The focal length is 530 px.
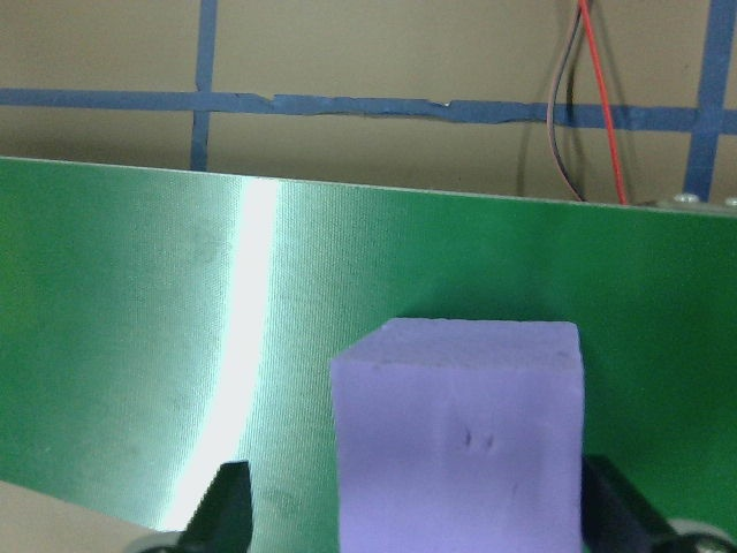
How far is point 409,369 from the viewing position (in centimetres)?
13.3

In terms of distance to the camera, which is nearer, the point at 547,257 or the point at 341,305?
the point at 547,257

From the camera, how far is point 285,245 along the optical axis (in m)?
0.196

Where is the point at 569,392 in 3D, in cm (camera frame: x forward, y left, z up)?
(12.5, -4.6, -2.7)

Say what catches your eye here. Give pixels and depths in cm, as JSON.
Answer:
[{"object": "purple block", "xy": [461, 438], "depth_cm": 13.2}]

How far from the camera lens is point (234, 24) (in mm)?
272

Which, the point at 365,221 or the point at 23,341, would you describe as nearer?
the point at 365,221

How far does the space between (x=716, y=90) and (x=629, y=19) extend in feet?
0.151

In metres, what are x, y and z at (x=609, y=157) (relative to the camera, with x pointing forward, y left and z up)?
(0.228, -0.101, 0.051)

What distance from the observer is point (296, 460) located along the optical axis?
0.201 m

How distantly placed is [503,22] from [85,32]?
0.230 metres

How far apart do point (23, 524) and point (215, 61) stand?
0.324 metres

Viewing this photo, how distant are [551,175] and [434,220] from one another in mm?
84

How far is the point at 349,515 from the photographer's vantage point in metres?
0.143

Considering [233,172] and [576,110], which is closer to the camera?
[576,110]

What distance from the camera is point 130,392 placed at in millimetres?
221

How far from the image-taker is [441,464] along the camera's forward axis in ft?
0.440

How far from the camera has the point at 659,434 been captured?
0.167 m
